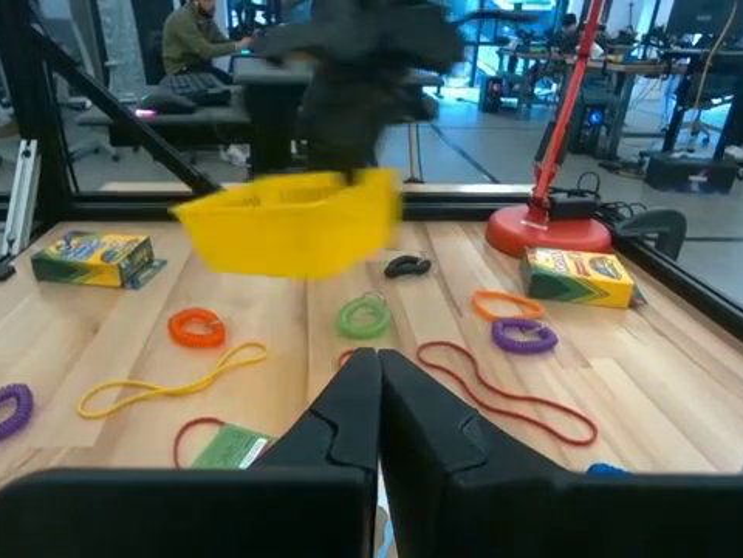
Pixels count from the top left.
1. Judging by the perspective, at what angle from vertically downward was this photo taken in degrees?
62
